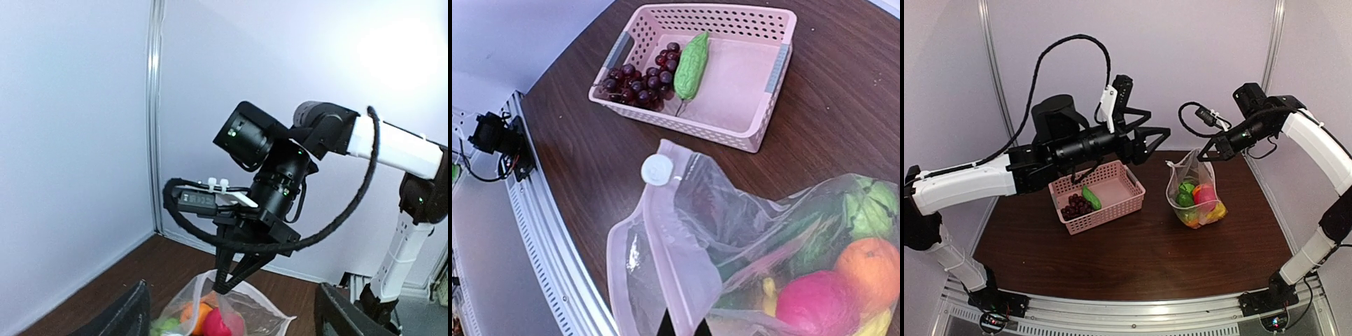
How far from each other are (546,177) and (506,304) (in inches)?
12.52

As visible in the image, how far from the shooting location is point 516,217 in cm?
58.5

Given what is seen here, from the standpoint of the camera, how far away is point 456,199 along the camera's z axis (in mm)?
762

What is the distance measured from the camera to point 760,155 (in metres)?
0.392

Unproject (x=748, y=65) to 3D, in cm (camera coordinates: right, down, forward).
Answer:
(11.7, -16.8, 43.6)

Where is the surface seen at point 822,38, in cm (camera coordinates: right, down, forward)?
(24.0, -21.4, 39.5)

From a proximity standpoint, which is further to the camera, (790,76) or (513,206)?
(513,206)

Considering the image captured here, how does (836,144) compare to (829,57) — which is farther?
(829,57)

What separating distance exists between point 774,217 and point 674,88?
25.3 cm

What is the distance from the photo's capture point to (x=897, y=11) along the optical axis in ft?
1.126

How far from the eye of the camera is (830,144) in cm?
35.1

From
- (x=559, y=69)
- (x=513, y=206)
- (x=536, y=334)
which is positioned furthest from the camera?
(x=559, y=69)

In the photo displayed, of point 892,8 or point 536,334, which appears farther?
point 536,334

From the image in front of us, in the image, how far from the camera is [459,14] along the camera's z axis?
48.6 centimetres

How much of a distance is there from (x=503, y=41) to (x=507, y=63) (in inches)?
2.78

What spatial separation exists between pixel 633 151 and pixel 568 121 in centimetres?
20.4

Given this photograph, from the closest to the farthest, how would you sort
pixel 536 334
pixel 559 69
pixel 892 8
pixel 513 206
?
pixel 892 8 → pixel 536 334 → pixel 513 206 → pixel 559 69

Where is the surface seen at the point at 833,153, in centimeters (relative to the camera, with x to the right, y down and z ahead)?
(21.2, -1.9, 34.7)

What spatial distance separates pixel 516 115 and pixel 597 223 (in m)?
0.441

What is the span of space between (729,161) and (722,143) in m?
0.028

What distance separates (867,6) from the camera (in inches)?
14.56

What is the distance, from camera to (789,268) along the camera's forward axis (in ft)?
0.933

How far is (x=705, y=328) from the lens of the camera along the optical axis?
75 mm
